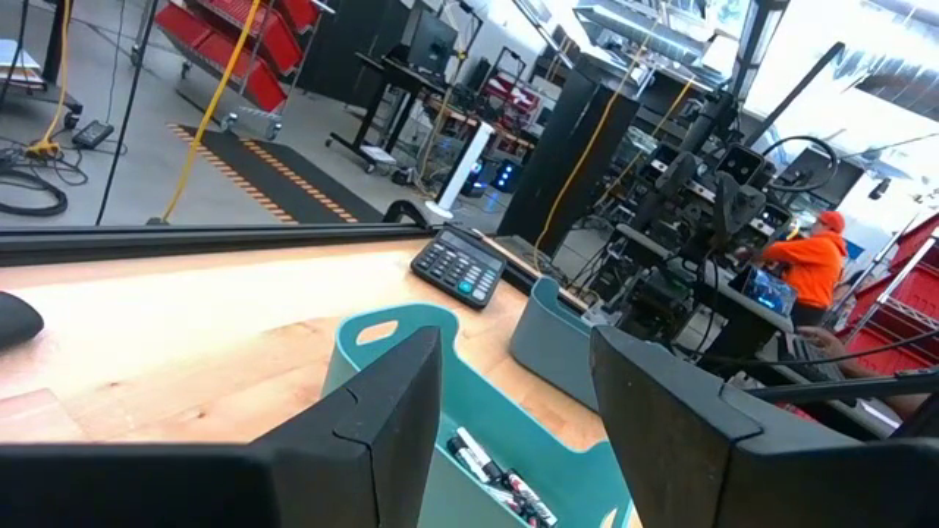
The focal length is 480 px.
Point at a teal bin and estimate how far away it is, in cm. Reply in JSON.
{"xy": [575, 478], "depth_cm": 35.2}
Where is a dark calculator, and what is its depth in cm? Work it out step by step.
Pixel: (455, 263)
Opposite edges: (427, 246), (494, 286)
Size in the image = √((494 - 427)² + (286 - 246)²) = 78 px
Real size ≈ 11.3 cm
Depth = focal length · real size / size in the image = 480 · 11.3 / 78 = 69.5 cm
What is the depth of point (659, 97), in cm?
513.1
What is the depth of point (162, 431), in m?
0.265
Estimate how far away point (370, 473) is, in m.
0.061
